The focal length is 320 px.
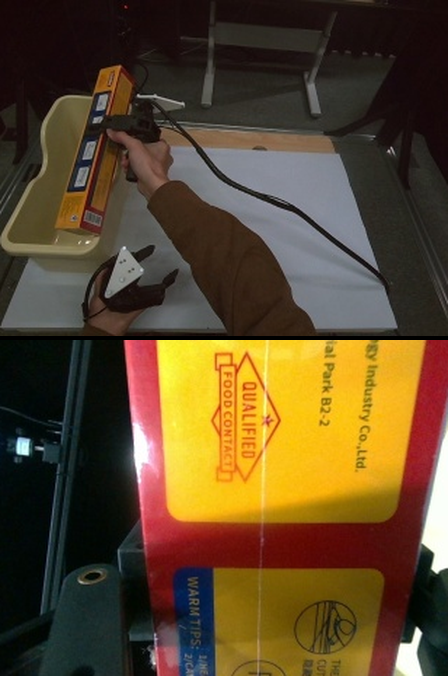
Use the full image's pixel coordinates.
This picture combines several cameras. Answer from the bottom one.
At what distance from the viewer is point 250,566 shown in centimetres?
6.8

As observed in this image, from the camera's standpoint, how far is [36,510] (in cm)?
81.3

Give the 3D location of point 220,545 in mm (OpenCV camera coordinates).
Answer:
(-1, 8, 67)

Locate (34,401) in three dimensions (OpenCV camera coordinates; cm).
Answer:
(-45.5, -25.5, 75.8)

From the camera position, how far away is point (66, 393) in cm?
77.3

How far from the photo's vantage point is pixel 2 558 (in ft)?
2.649

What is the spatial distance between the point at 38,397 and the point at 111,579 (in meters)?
0.855

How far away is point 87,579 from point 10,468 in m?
0.861

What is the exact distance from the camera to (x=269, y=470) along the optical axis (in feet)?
0.202

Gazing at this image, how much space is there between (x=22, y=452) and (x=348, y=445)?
2.919 feet

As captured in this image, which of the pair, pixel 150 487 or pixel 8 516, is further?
pixel 8 516

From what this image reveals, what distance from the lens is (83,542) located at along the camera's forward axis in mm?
844

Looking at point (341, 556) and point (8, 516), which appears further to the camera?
point (8, 516)

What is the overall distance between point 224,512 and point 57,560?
883mm

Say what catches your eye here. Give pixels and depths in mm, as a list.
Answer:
- box (284, 508): 64 mm

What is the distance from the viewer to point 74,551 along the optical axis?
0.838 metres

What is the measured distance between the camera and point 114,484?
85.0 centimetres
